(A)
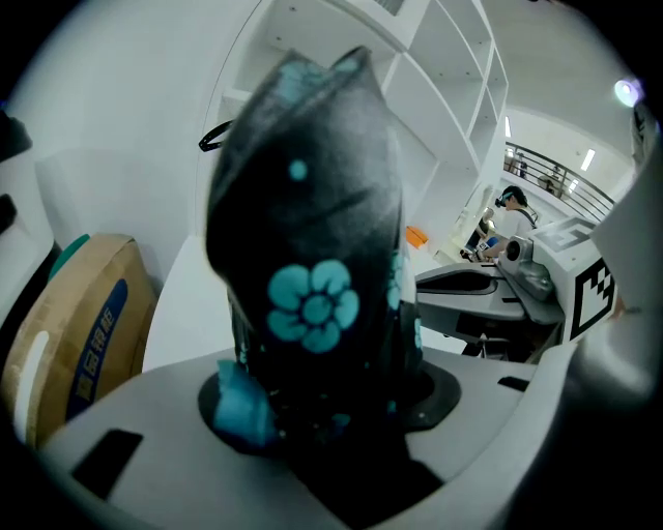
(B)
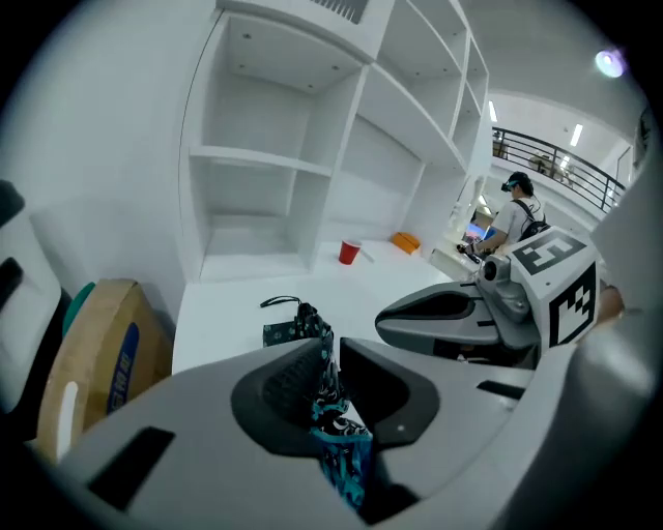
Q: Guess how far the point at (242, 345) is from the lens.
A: Looks like 224mm.
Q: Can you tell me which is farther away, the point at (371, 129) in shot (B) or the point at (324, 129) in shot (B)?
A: The point at (371, 129) in shot (B) is more distant.
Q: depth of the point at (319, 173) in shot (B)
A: I'd estimate 287mm.
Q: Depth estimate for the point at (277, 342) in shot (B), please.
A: Maybe 208mm.
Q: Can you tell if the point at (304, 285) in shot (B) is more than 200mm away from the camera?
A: yes
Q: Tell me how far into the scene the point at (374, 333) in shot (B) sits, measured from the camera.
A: The camera is 318mm from the point at (374, 333) in shot (B).
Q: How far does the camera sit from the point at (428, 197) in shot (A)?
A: I'd estimate 793mm.
